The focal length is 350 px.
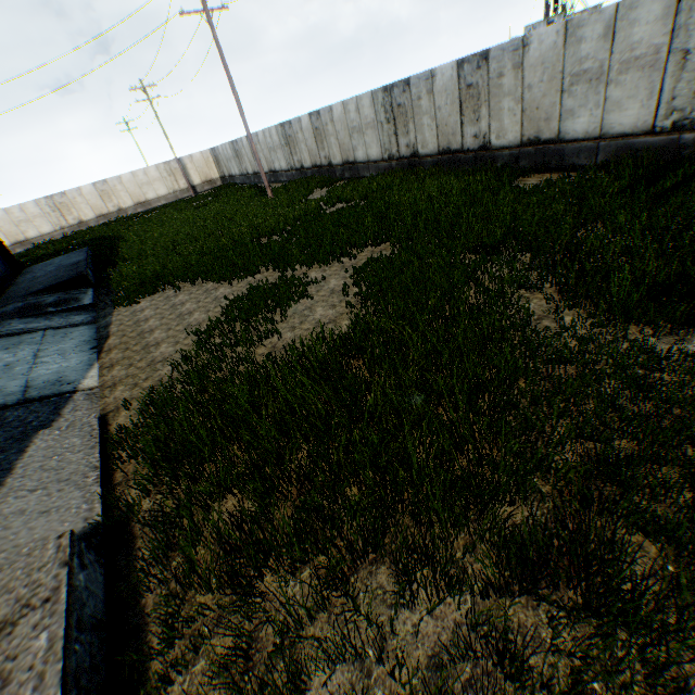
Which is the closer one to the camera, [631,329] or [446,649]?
[446,649]

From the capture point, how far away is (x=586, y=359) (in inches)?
164

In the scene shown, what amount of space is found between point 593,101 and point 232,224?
13.9 m

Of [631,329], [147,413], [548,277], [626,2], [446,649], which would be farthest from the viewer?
[626,2]

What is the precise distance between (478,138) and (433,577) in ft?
47.9

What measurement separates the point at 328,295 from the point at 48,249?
99.1 feet

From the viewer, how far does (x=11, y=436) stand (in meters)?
5.52

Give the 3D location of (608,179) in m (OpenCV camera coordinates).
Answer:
(6.27, -4.03, 8.34)

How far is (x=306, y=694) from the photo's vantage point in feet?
7.95

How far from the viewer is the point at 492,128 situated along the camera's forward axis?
12305mm

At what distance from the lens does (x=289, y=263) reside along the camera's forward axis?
9977mm

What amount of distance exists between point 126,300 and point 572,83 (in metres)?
14.8

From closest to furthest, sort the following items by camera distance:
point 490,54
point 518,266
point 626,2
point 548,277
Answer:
1. point 548,277
2. point 518,266
3. point 626,2
4. point 490,54

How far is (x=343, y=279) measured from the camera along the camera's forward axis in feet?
27.5

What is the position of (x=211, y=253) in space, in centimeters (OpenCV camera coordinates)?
(-507, -350, 1293)

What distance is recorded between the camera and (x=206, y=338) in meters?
7.25

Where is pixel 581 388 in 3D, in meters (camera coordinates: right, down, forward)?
(2.53, 0.44, 3.76)

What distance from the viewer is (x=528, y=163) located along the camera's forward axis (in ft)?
39.0

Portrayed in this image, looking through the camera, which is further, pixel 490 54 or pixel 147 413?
pixel 490 54

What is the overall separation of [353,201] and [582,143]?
8.29 meters

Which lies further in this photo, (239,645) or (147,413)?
(147,413)

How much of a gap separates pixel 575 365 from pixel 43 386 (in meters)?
9.26

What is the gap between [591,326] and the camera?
15.7 ft
